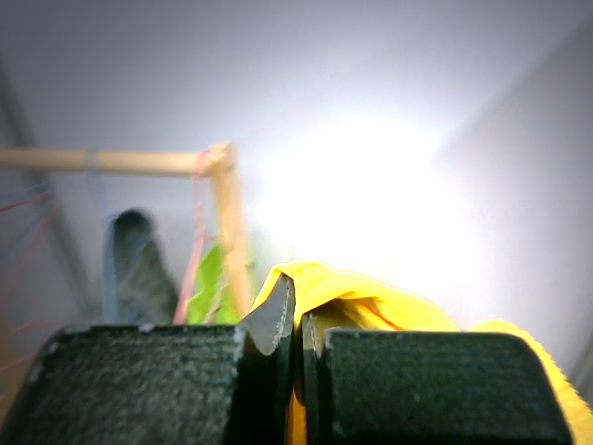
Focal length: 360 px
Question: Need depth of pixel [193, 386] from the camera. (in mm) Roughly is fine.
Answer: 33

